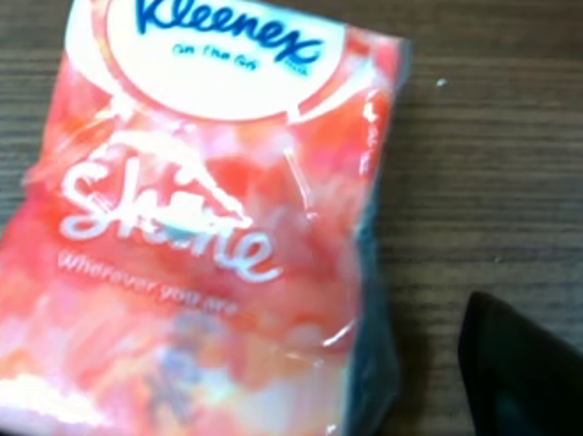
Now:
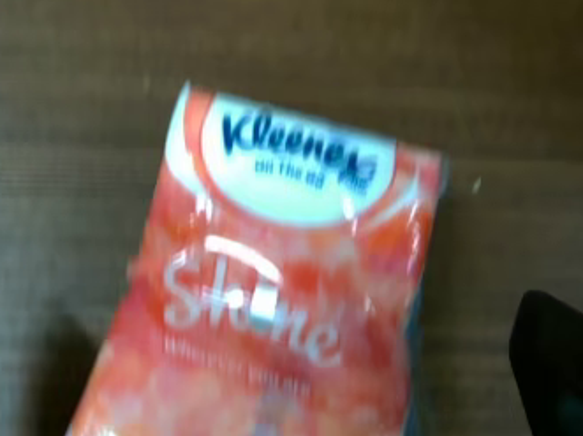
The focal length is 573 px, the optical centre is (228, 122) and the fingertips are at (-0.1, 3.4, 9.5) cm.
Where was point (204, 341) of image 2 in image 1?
[109, 255]
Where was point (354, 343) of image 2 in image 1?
[293, 253]
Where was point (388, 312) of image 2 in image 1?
[335, 215]
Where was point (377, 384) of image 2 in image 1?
[321, 299]
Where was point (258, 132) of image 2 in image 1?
[177, 10]
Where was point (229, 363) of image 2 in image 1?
[139, 279]
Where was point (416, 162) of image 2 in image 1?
[370, 43]
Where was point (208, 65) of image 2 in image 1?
out of view
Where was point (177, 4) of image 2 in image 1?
out of view
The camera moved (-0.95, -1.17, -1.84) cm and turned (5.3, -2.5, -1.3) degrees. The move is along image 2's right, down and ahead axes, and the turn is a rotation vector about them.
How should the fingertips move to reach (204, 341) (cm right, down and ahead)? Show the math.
Match in image 1: (109, 255)
Lens distortion: small
Corrected for the turn = (109, 255) rotated by (-5.3, 2.5, 1.3) degrees = (128, 308)
Disparity in x = 128 - 204 = -76 px
Pixels from centre = 128 - 228 = -100 px
Depth = (focal length * move right - pixels from centre * move ahead) / disparity = (573 * (-0.95) - (-100) * (-1.84)) / (-76) = (-544.35 - 184) / (-76) = -728.35 / (-76) = 9.6 cm
Right of the camera = (x - centre x) * depth / focal length = (204 - 228) * 9.6 / 573 = -0.4 cm
Down from the camera = (y - centre y) * depth / focal length = (341 - 122) * 9.6 / 573 = 3.7 cm
Offset = (right, down, depth) - fingertips = (-0.4, 3.7, 9.6) - (-0.1, 3.4, 9.5) = (-0.3, 0.3, 0.1) cm
Between the fingers? yes
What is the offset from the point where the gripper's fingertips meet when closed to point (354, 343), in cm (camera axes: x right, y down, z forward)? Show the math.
Match in image 1: (293, 253)
Lens distortion: small
Corrected for the turn = (293, 253) rotated by (-5.3, 2.5, 1.3) degrees = (317, 313)
Disparity in x = 317 - 354 = -37 px
Pixels from centre = 317 - 228 = 89 px
Depth = (focal length * move right - pixels from centre * move ahead) / disparity = (573 * (-0.95) - 89 * (-1.84)) / (-37) = (-544.35 - (-163.76)) / (-37) = -380.59 / (-37) = 10.3 cm
Right of the camera = (x - centre x) * depth / focal length = (354 - 228) * 10.3 / 573 = 2.3 cm
Down from the camera = (y - centre y) * depth / focal length = (343 - 122) * 10.3 / 573 = 4.0 cm
Offset = (right, down, depth) - fingertips = (2.3, 4.0, 10.3) - (-0.1, 3.4, 9.5) = (2.4, 0.6, 0.8) cm
Between the fingers? maybe
